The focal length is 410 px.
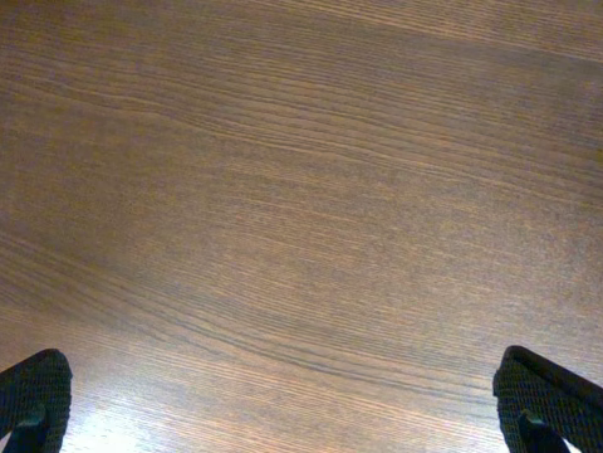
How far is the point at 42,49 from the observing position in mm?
333

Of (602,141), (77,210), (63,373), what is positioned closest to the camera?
(63,373)

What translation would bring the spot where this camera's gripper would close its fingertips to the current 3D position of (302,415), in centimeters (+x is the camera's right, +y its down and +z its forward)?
(0.2, 11.3, 22.0)

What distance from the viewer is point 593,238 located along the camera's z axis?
297mm

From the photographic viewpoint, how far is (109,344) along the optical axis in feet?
1.077

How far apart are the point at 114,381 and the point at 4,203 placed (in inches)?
6.91

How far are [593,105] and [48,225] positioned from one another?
0.433m

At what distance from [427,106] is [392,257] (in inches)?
4.58

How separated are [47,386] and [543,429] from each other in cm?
8.8

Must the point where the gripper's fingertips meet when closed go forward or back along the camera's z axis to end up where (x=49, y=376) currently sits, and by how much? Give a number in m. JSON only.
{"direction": "back", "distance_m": 0.019}

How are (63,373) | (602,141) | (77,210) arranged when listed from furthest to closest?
(77,210) > (602,141) > (63,373)

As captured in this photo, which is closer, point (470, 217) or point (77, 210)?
point (470, 217)

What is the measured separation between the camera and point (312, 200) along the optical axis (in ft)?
1.032

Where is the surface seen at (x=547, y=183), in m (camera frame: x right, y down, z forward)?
(0.180, -0.032, 0.300)

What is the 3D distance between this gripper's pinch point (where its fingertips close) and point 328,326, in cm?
22.4

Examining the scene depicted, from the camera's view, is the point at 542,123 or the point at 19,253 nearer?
the point at 542,123

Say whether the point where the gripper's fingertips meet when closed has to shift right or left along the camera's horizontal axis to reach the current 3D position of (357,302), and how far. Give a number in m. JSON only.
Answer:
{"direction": "right", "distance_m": 0.044}

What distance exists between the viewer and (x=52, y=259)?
33.3cm

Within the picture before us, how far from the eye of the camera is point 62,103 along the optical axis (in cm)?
33.2

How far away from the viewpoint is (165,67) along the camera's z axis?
324mm

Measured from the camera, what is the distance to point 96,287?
0.329m

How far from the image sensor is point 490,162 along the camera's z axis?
30.3 centimetres

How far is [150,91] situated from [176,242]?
0.123 meters

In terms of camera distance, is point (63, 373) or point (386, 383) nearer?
point (63, 373)

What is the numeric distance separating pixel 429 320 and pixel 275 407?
13.6cm

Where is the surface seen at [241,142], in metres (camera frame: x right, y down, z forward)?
(-0.047, -0.065, 0.319)

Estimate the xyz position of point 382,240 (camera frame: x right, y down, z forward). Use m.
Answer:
(0.061, 0.011, 0.310)
